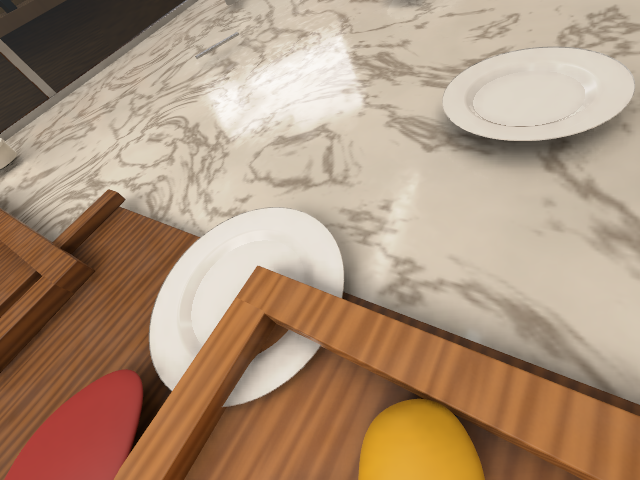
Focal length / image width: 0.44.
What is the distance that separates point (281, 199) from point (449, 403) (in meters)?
0.398

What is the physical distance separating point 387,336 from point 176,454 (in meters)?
0.225

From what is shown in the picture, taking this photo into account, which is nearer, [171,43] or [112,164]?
[112,164]

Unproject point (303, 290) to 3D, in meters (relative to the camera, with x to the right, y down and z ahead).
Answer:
(-0.019, 0.057, 0.335)

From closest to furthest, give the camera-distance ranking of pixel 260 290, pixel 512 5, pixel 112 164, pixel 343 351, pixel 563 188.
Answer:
pixel 343 351, pixel 260 290, pixel 563 188, pixel 512 5, pixel 112 164

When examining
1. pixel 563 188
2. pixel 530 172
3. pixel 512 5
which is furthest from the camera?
pixel 512 5

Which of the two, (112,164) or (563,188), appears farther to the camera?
(112,164)

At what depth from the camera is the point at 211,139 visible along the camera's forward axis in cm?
74.2

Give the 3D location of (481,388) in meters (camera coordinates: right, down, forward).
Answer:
(0.128, 0.118, 0.234)

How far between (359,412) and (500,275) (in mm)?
219

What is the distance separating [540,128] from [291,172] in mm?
392

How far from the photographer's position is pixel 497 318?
315 millimetres

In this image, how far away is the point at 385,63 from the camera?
0.699 meters

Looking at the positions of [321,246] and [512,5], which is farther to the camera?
[512,5]

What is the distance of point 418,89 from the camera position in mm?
599

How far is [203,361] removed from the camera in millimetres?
321

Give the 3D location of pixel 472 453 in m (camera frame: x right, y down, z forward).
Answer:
(0.107, 0.150, 0.207)

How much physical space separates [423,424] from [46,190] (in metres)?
1.132

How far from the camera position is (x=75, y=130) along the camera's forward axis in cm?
110.8

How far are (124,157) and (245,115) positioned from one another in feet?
1.249

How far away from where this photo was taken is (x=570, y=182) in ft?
1.248

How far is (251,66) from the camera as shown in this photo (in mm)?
945

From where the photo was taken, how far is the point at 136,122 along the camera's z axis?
96.6 centimetres
